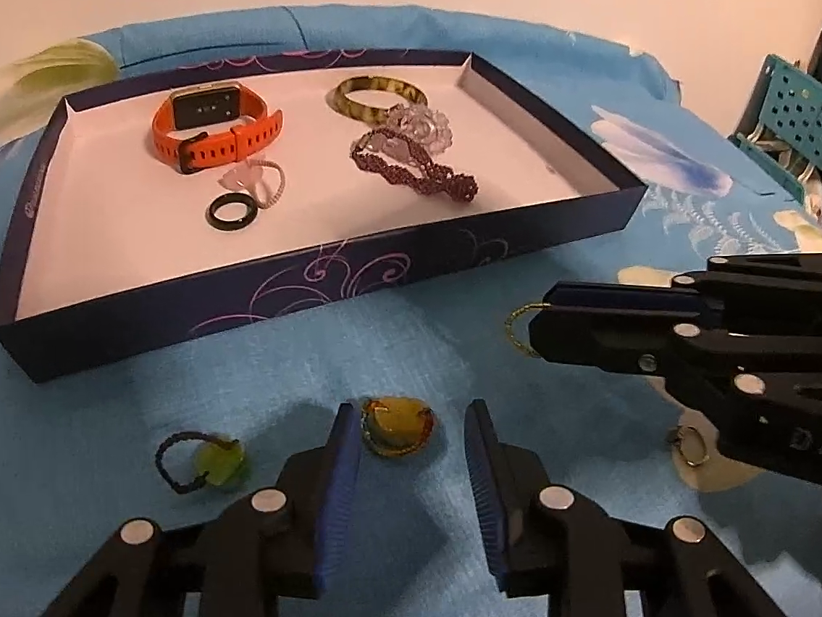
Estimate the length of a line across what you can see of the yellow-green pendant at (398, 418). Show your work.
Physical span ≈ 1.8 cm
Opposite edges: (398, 396), (398, 456)
Span in pixels = 456 - 396 = 60 px
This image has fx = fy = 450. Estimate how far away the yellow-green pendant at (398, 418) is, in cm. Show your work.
Depth = focal length × physical span / span in pixels = 450 × 1.8 / 60 = 13.5 cm
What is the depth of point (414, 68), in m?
0.300
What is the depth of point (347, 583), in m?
0.102
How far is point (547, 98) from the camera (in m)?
0.352
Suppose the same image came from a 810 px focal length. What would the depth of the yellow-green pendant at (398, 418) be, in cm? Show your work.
Depth = focal length × physical span / span in pixels = 810 × 1.8 / 60 = 24.3 cm
